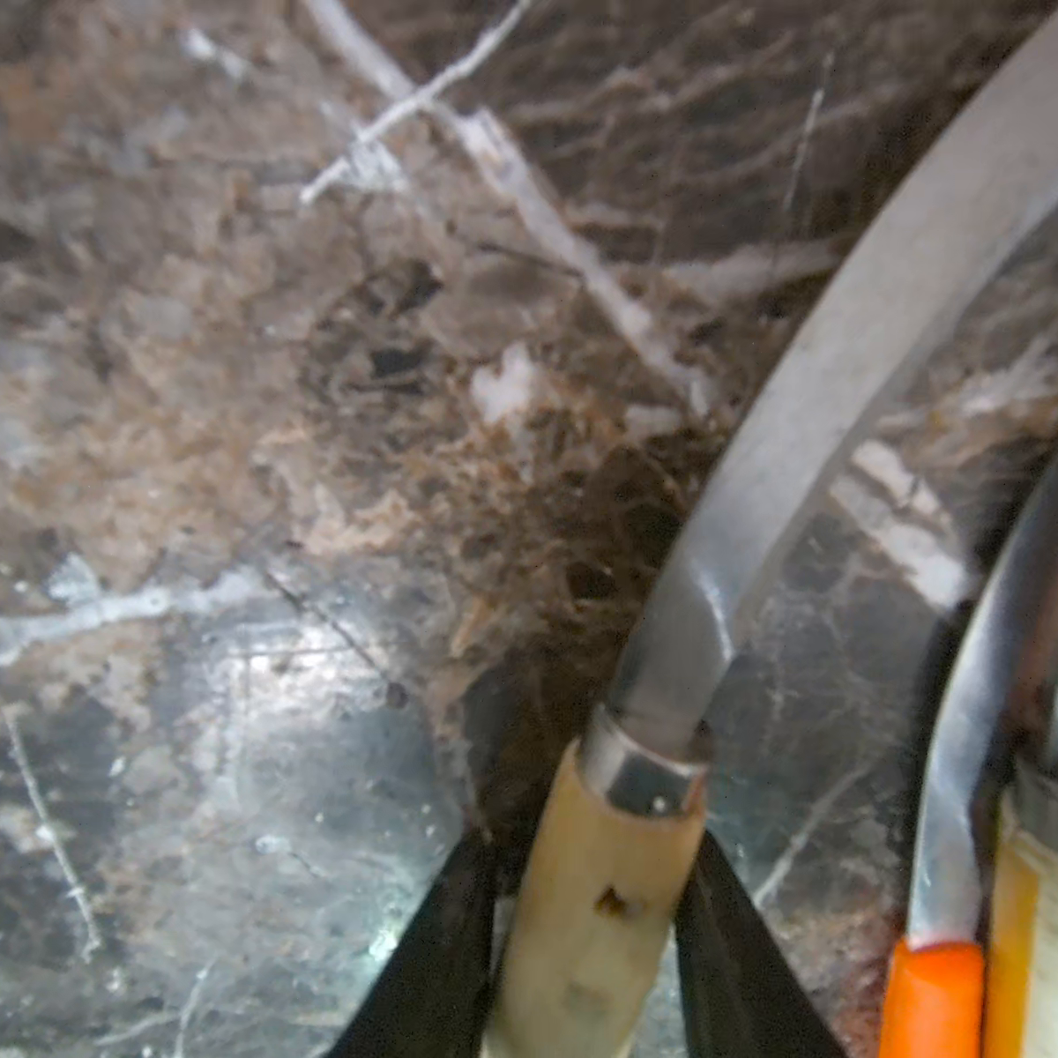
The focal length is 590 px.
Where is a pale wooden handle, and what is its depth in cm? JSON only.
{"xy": [613, 861], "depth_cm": 7.4}
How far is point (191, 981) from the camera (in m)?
0.101
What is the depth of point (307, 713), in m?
0.086
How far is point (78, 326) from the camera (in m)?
0.067
